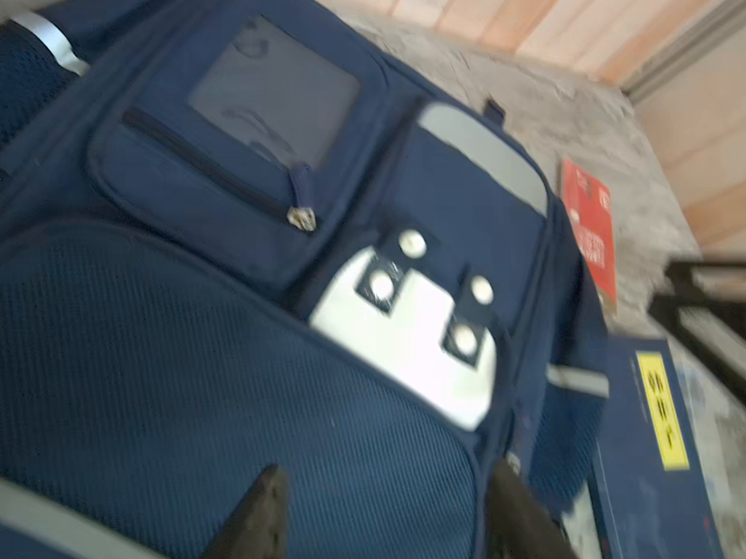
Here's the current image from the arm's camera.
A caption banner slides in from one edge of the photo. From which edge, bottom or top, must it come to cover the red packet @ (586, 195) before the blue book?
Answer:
top
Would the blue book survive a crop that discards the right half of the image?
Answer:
no
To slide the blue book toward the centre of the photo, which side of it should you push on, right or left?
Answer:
right
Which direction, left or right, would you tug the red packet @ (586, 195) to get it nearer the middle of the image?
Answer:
left
